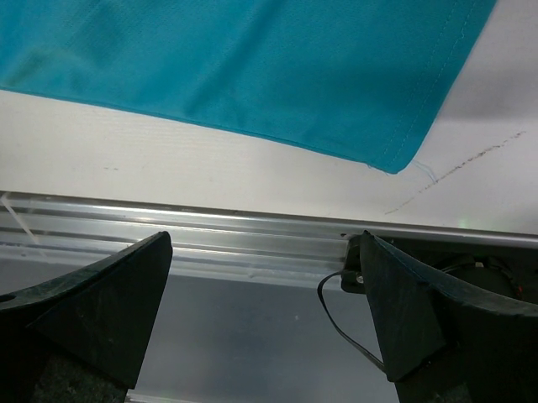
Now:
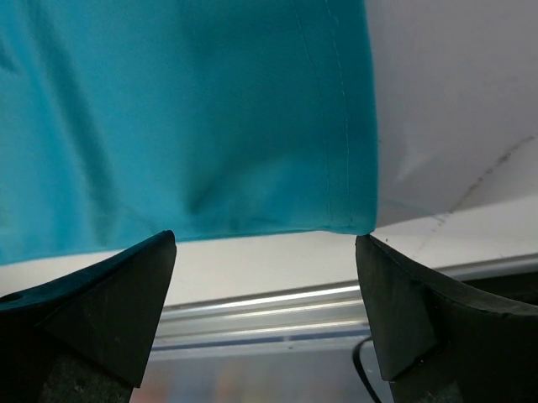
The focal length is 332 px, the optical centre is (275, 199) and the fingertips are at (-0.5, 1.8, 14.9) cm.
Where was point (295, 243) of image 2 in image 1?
[330, 166]
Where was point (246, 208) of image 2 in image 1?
[325, 128]
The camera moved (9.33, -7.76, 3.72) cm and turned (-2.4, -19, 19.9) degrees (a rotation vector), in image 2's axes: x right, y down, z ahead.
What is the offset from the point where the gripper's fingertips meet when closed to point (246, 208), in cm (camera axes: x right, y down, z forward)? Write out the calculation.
Match in image 1: (325, 128)
Lens distortion: small
With the camera's turn undone = (325, 128) rotated by (2.4, 19, -19.9) degrees = (412, 71)
Parallax in x = 412 - 246 = 166 px
Pixels from centre = 412 - 275 = 137 px
Depth = (focal length · move right - pixels from centre · move ahead) / parallax = (332 · 9.33 - 137 · 3.72) / 166 = (3097.56 - 509.64) / 166 = 2587.92 / 166 = 15.6 cm
Right of the camera = (x - centre x) · depth / focal length = (246 - 275) · 15.6 / 332 = -1.4 cm
Down from the camera = (y - centre y) · depth / focal length = (208 - 199) · 15.6 / 332 = 0.4 cm
Offset = (right, down, depth) - fingertips = (-1.4, 0.4, 15.6) - (-0.5, 1.8, 14.9) = (-0.9, -1.4, 0.7) cm
Between the fingers? no
